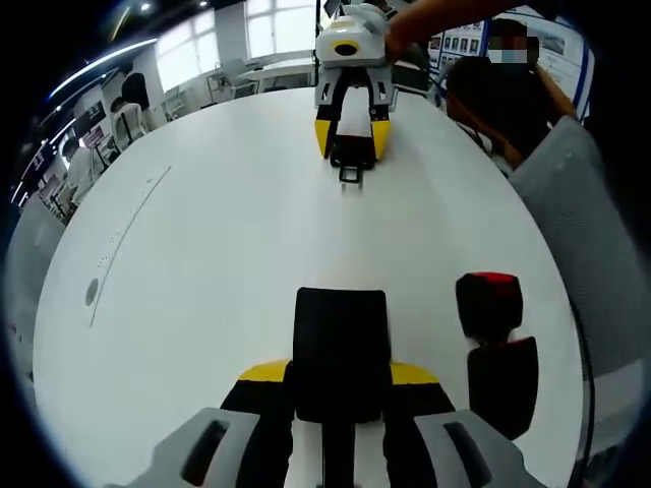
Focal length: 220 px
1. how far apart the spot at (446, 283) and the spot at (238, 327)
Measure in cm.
15.8 centimeters
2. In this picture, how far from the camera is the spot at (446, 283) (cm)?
15.2 centimeters
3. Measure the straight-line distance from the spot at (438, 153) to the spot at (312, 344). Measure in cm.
30.6 centimeters
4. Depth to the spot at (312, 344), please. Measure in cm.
9.8 centimeters
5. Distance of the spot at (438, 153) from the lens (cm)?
26.4 centimeters
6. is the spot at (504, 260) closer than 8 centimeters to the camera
no
